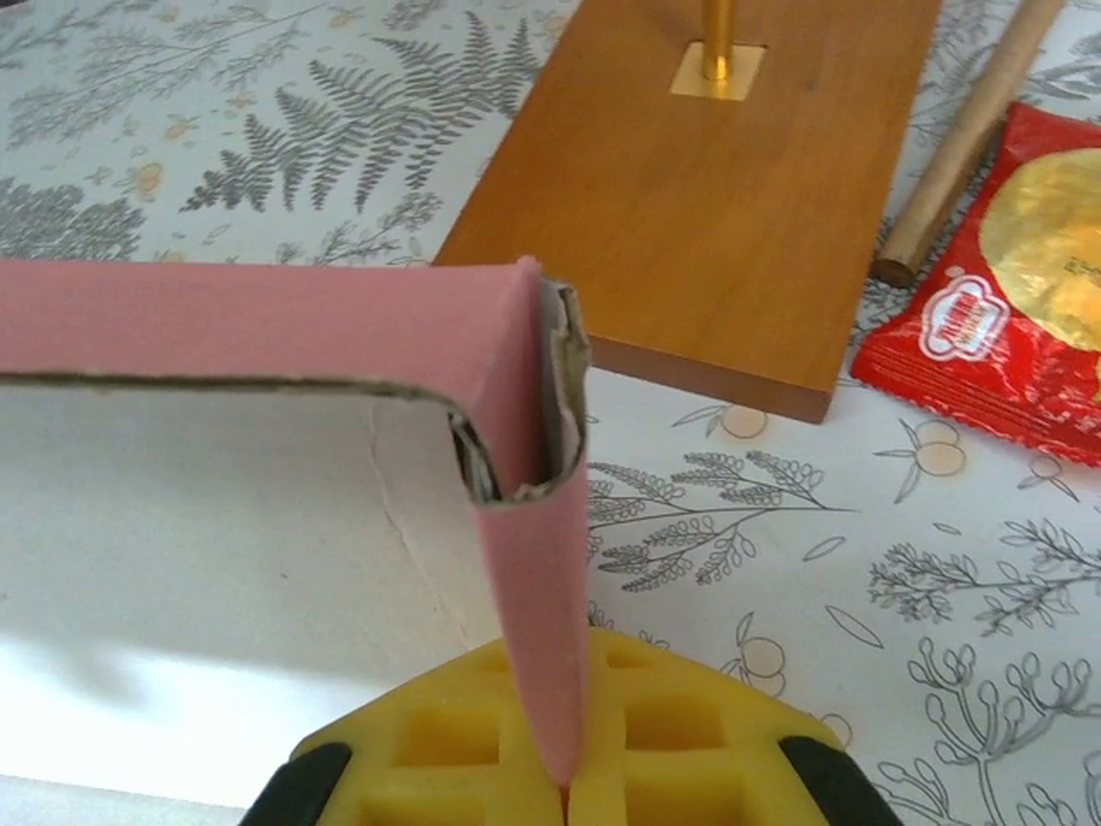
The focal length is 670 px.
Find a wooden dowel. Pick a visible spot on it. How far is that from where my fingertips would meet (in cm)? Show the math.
Where the fingertips would meet: at (564, 668), depth ≈ 9.3 cm
Wooden dowel: at (964, 140), depth ≈ 18.8 cm
Forward = object depth − fingertip depth = 18.8 − 9.3 = 9.5 cm
Right of the fingertips ≈ 11.5 cm
Down from the fingertips ≈ -11.3 cm
Distance = √(forward² + right² + down²) = √(9.5² + 11.5² + (-11.3)²) = 18.7 cm
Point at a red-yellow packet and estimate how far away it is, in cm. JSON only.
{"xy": [1015, 293], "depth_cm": 16.1}
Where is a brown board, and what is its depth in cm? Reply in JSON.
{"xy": [706, 191], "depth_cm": 19.4}
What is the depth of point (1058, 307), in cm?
15.9
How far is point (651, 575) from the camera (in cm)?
16.7
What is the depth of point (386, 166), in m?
0.255
